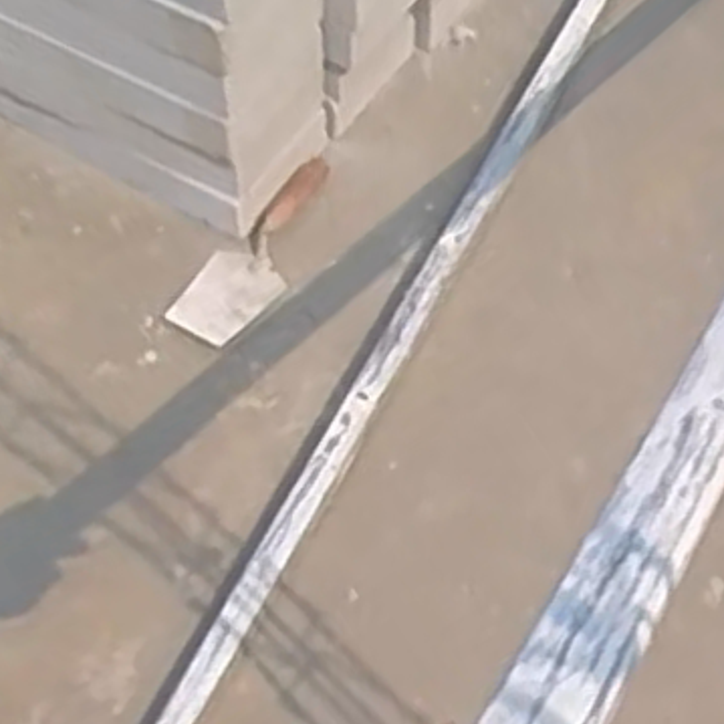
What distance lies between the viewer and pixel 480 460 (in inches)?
59.41

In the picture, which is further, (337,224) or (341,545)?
(337,224)

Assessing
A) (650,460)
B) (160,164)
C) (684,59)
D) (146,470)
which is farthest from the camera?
(684,59)

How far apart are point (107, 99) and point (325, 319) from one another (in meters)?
0.41

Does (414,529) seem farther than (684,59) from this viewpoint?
No

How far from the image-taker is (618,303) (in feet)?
5.29

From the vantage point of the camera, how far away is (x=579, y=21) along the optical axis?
185.6 cm

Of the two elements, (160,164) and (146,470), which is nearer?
(146,470)

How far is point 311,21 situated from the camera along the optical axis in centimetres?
155.1

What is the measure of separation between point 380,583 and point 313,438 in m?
0.18

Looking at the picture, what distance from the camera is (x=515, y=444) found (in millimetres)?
1522

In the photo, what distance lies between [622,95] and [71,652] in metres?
1.05

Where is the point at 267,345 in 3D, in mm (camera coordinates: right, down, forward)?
(-119, -20, 1608)

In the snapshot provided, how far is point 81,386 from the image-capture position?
1.58 m

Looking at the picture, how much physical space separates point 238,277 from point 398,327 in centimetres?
23.8

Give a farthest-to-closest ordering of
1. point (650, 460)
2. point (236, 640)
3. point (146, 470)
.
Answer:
point (146, 470) > point (236, 640) > point (650, 460)

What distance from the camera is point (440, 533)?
146.7cm

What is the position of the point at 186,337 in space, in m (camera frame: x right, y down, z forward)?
(-0.223, -0.031, 1.612)

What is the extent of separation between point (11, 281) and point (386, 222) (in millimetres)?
514

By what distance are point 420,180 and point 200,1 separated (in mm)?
513

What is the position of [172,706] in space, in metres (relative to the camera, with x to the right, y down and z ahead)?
(-0.196, 0.356, 1.327)

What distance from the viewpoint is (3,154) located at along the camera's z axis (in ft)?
6.00

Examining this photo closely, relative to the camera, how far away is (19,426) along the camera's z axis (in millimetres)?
1566
